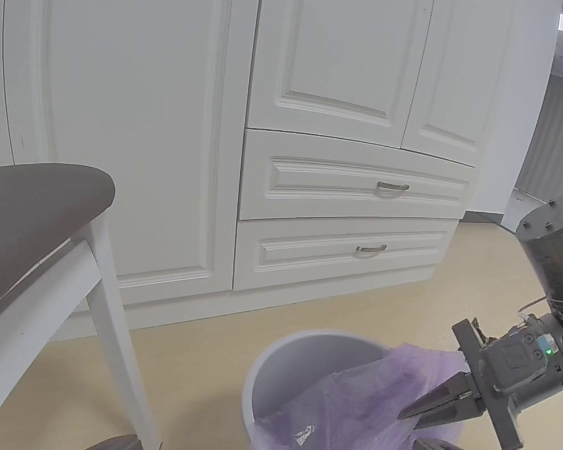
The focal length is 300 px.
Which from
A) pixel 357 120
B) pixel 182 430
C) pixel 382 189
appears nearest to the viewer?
pixel 182 430

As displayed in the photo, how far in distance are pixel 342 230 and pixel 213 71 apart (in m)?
0.467

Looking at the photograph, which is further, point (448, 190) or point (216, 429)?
point (448, 190)

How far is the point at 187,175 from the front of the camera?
1.753 feet

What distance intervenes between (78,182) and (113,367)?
8.29 inches

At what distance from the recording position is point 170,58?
44.4cm

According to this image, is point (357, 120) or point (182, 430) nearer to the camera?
point (182, 430)

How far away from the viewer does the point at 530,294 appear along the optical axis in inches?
44.63

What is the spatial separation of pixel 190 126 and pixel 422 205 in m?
0.669

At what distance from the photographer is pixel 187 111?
1.611 feet

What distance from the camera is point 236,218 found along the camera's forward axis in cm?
61.3

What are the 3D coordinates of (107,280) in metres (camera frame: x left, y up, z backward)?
(0.157, -0.044, -0.239)

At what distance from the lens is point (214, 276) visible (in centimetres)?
64.7

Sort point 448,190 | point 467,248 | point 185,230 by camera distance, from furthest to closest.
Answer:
point 467,248 > point 448,190 > point 185,230

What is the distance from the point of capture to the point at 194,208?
56.6 cm

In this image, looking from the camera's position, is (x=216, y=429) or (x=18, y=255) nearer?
(x=18, y=255)

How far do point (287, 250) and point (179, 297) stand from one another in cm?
27.6

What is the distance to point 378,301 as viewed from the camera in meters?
0.879

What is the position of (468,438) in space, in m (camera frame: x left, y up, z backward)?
(-0.400, -0.417, -0.441)

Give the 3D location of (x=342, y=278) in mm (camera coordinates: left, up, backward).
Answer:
(-178, -151, -841)

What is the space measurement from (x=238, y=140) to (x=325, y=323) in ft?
1.639

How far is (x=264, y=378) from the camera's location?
316 millimetres

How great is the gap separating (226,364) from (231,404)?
4.01 inches
